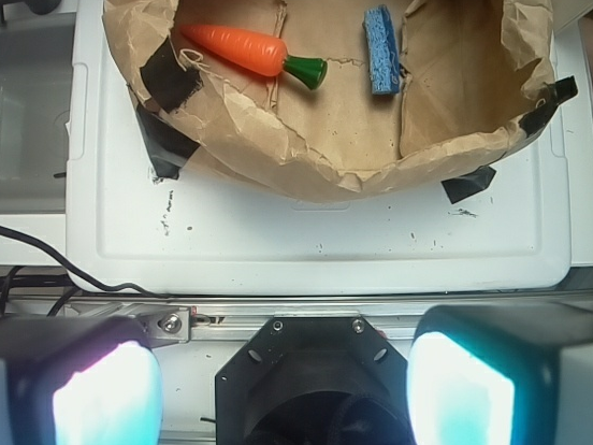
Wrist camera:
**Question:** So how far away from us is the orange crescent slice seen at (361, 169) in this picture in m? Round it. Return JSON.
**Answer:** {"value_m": null}

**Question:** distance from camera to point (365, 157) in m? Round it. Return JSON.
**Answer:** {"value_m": 0.29}

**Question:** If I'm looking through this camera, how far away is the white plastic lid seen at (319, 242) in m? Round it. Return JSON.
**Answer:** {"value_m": 0.28}

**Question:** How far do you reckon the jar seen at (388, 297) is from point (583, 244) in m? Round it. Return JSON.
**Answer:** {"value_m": null}

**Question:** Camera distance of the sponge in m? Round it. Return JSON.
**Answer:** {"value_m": 0.27}

